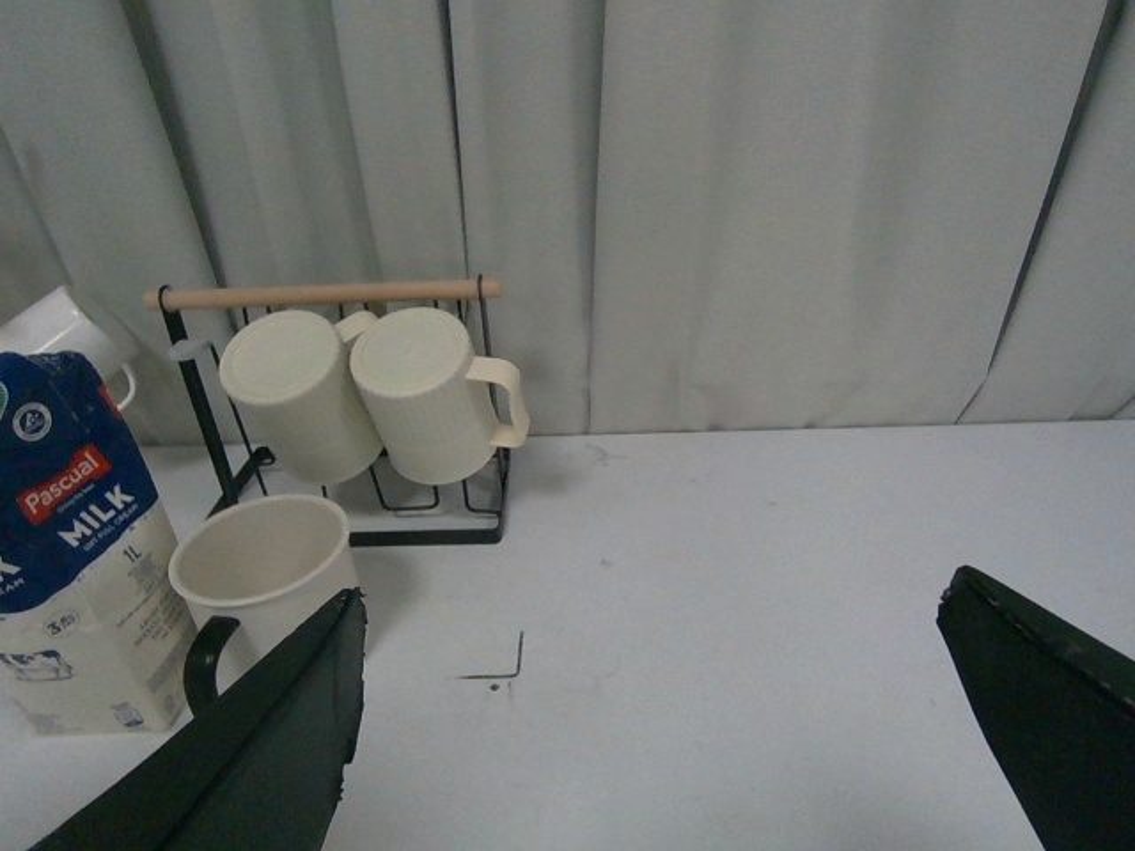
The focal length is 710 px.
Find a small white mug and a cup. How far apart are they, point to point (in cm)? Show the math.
Small white mug: at (266, 559), depth: about 43.9 cm
Cup: at (422, 382), depth: about 42.2 cm
Gap in the image plane: about 14.9 cm
Depth gap = 43.9 - 42.2 = 1.7 cm
Total distance = sqrt(gap in the image plane^2 + depth gap^2) = sqrt(14.9^2 + 1.7^2) = 15.0 cm
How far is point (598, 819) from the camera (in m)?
0.344
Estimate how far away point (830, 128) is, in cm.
48.9
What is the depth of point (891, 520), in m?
0.539
